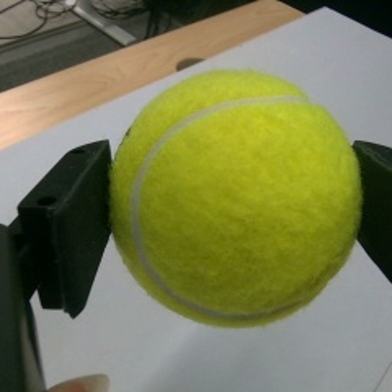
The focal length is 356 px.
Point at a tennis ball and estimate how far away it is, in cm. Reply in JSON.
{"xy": [235, 196], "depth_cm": 7.8}
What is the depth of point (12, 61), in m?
1.559
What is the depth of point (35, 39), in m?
1.692
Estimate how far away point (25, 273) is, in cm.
7.6
